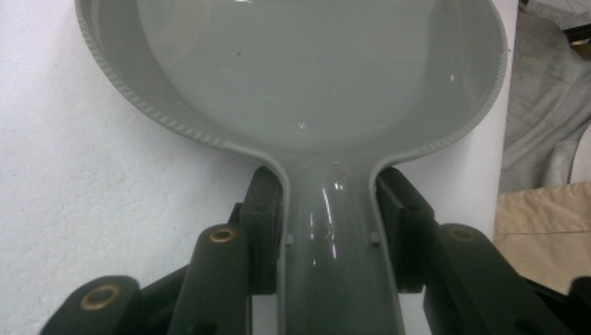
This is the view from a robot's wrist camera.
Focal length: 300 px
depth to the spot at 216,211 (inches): 4.6
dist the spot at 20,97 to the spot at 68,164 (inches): 1.5
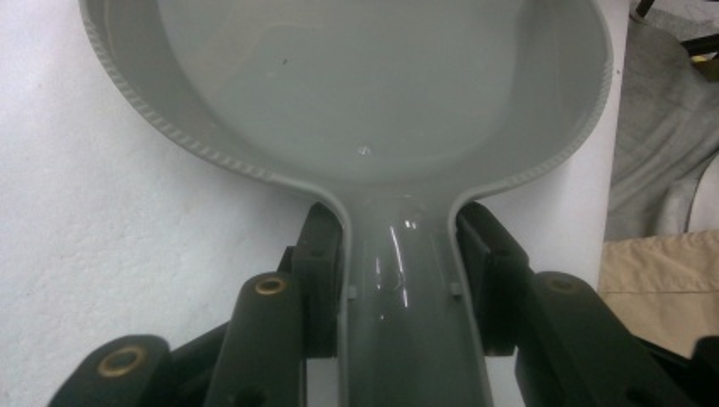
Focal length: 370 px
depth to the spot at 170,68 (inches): 4.7
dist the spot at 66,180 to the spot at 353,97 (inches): 3.8
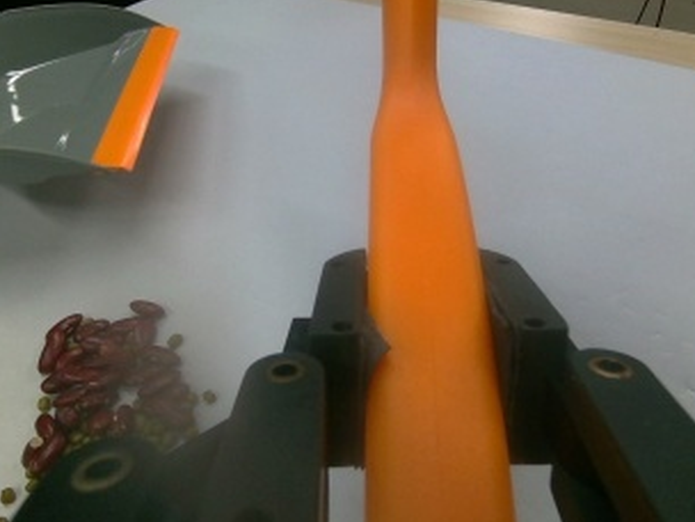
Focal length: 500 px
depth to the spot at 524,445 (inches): 3.0
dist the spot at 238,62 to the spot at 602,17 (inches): 48.3
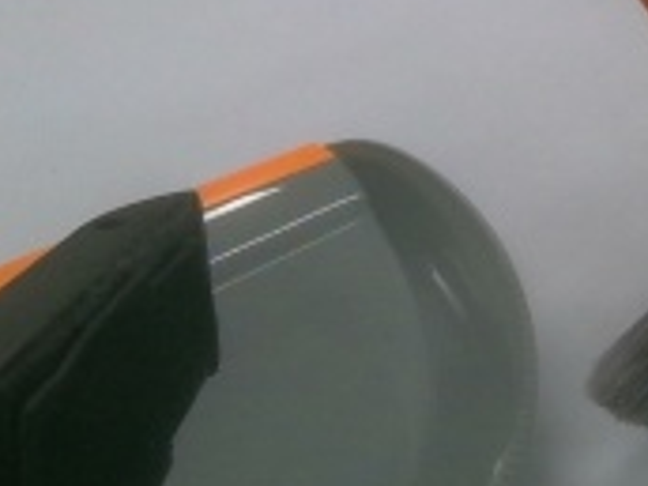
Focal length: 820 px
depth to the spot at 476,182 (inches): 10.2
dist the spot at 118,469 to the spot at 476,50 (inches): 10.5
